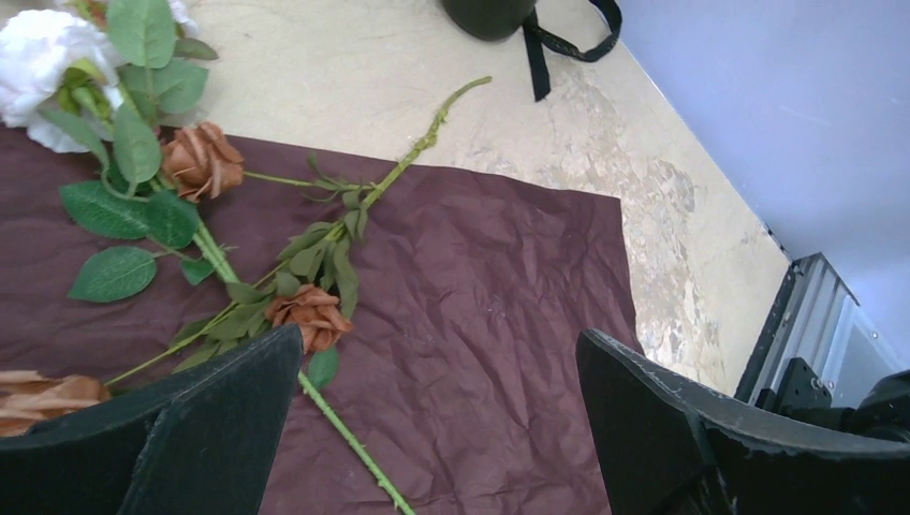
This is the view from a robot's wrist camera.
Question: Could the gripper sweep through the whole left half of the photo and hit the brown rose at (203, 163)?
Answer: yes

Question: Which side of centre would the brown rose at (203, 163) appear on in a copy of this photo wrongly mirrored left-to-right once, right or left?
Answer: right

